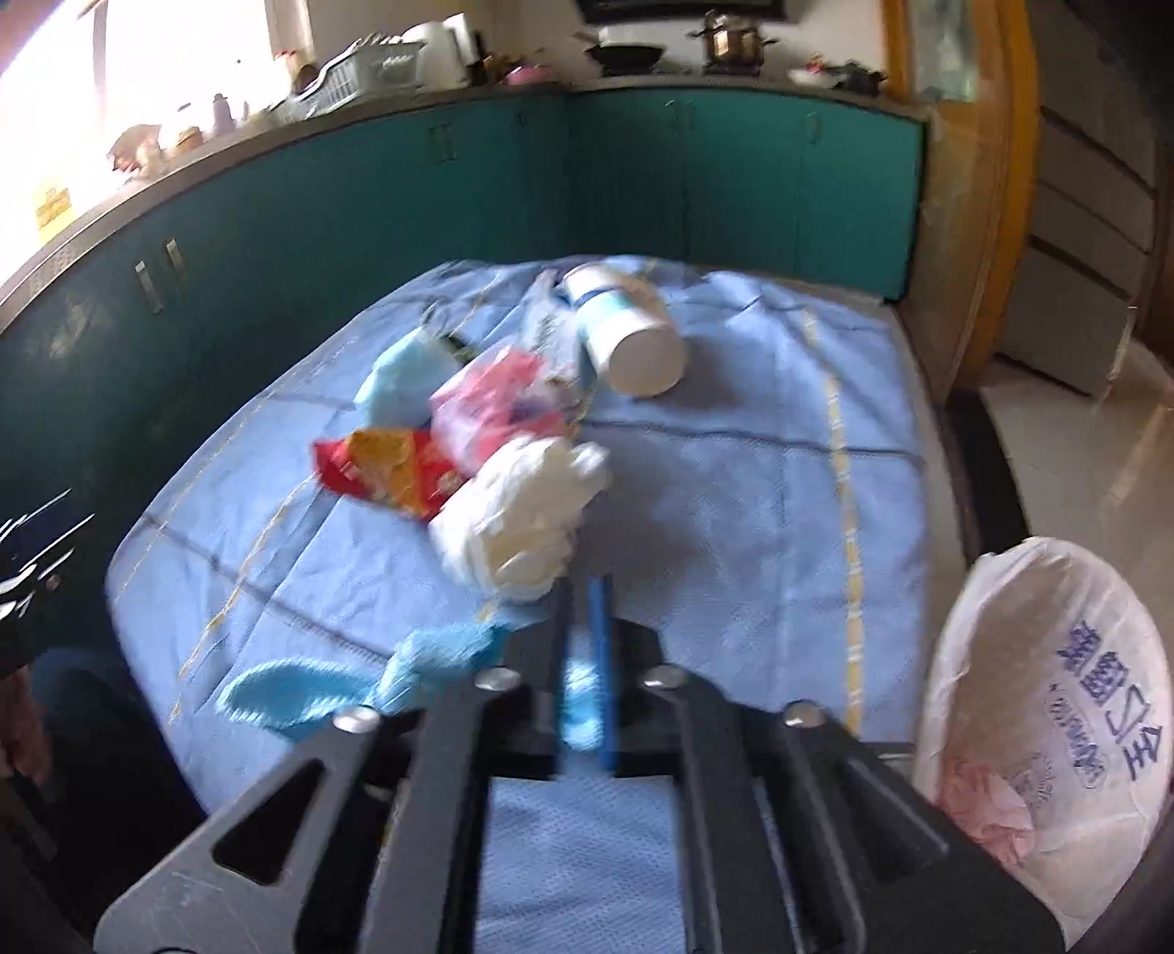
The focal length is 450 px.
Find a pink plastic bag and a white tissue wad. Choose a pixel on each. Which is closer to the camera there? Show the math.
Pink plastic bag: pixel (499, 398), depth ≈ 19.5 cm
White tissue wad: pixel (503, 534), depth ≈ 16.4 cm
Comparison: 16.4 < 19.5
Closer: white tissue wad
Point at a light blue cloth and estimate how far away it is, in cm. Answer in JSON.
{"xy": [715, 531], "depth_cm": 20.2}
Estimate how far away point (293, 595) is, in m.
0.20
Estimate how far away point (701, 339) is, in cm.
32.0
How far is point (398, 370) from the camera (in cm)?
24.4
